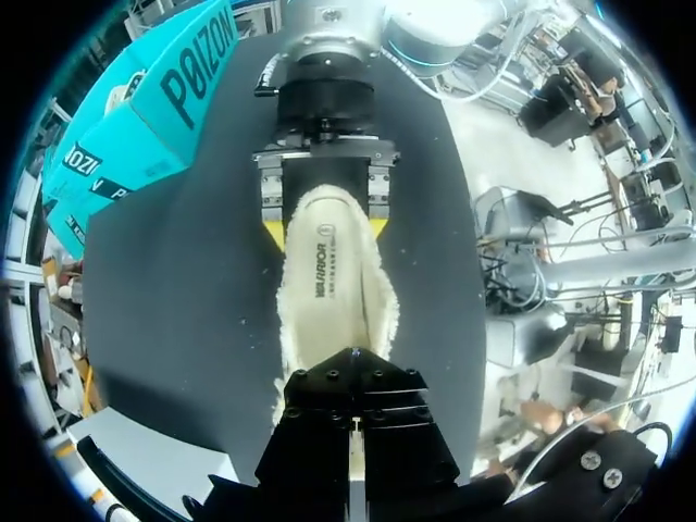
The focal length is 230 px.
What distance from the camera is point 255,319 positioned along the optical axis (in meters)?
0.23

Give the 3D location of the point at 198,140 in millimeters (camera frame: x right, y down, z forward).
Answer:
(-227, -184, 237)

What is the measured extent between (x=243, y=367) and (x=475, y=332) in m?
0.28

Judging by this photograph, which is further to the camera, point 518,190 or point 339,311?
point 518,190

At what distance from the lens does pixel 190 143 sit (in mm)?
219

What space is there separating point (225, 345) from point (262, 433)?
120 mm

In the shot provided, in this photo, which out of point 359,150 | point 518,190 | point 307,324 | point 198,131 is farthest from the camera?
point 518,190

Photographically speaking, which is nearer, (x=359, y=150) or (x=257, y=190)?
(x=359, y=150)

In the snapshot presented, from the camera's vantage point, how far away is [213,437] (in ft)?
0.65

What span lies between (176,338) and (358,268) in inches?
9.42

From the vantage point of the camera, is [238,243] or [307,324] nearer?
[307,324]

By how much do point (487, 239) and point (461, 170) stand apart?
30.53 inches

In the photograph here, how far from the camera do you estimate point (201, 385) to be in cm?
20.8

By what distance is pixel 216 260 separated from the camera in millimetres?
228

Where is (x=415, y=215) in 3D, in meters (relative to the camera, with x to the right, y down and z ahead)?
(0.072, -0.061, 0.261)

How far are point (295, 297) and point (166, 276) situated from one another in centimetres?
18.0

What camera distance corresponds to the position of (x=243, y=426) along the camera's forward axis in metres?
0.21

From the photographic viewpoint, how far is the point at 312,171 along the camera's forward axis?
0.826 ft

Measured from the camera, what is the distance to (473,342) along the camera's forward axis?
0.834 feet

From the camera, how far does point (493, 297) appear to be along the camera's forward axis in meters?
0.93

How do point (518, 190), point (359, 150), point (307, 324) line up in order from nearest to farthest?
point (359, 150) < point (307, 324) < point (518, 190)

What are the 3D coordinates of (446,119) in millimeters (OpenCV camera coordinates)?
(146, -237, 289)

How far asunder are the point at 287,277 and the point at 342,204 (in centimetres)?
8.6
